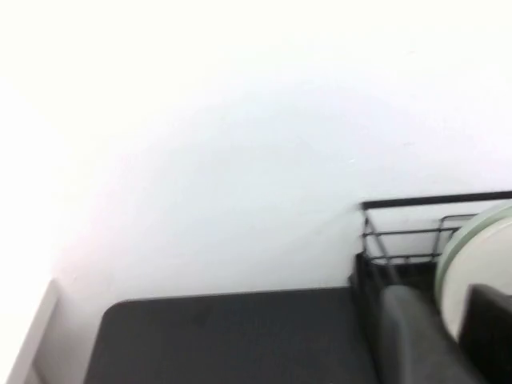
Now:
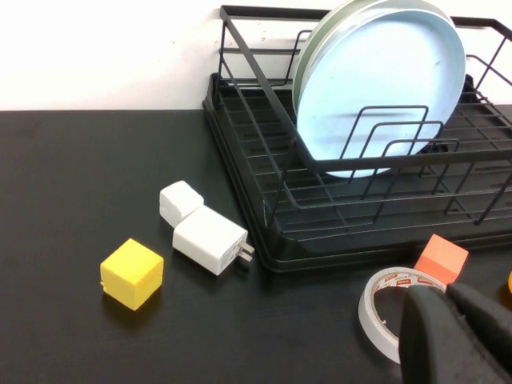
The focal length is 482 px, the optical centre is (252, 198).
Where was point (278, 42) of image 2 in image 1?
[422, 223]
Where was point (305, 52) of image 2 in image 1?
[446, 258]
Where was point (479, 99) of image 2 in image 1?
out of view
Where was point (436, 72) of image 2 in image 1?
out of view
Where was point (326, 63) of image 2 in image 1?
[470, 269]
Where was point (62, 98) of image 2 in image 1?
[226, 282]
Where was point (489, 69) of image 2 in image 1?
out of view
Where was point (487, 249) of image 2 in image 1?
out of view
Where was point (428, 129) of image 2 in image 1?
out of view
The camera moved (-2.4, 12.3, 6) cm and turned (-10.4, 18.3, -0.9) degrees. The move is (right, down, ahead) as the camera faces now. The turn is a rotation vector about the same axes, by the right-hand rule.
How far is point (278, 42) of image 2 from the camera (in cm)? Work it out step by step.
Match in image 1: (422, 223)
Lens distortion: small
With the camera's turn undone = (422, 223) rotated by (10.4, -18.3, 0.9) degrees = (262, 137)
Disparity in y = 137 - 42 = 95 px
Pixels from centre = 137 - 198 = -61 px
Depth = (focal length * move down - pixels from centre * move ahead) / disparity = (482 * 12.3 - (-61) * 6) / 95 = (5928.6 - (-366)) / 95 = 6294.6 / 95 = 66.3 cm
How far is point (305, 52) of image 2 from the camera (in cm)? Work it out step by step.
Match in image 1: (446, 258)
Lens distortion: small
With the camera's turn undone = (446, 258) rotated by (10.4, -18.3, 0.9) degrees = (281, 170)
Disparity in y = 170 - 52 = 118 px
Pixels from centre = 170 - 198 = -28 px
Depth = (focal length * move down - pixels from centre * move ahead) / disparity = (482 * 12.3 - (-28) * 6) / 118 = (5928.6 - (-168)) / 118 = 6096.6 / 118 = 51.7 cm
